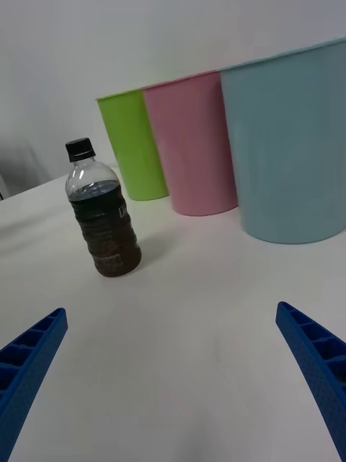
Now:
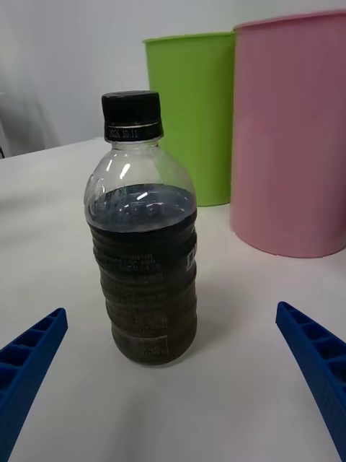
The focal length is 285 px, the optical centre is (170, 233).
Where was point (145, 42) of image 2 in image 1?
[96, 100]
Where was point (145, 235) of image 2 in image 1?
[94, 199]
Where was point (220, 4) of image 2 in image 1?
[145, 63]
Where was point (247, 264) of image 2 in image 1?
[178, 225]
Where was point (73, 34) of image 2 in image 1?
[51, 92]
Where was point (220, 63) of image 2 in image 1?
[143, 106]
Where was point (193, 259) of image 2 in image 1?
[124, 211]
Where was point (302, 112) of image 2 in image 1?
[181, 129]
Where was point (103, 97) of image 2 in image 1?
[66, 144]
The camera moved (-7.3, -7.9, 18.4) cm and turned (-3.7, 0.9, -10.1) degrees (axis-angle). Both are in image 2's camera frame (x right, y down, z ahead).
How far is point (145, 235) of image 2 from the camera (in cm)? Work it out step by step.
Same point in image 1: (94, 199)
Lens distortion: small
Corrected for the turn = (94, 199) rotated by (3.7, -0.9, 10.1) degrees = (97, 167)
Shift in y = 167 - 235 = -68 px
Pixels from centre = 167 - 233 = -66 px
Depth = (focal length × move down - pixels from centre × move ahead) / shift = (285 × (-7.9) - (-66) × 18.4) / (-68) = (-2251.5 - (-1214.4)) / (-68) = -1037.1 / (-68) = 15.3 cm
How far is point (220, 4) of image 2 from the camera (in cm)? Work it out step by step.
Same point in image 1: (145, 63)
Lens distortion: too large to triangulate
Estimated depth ≈ 44.2 cm
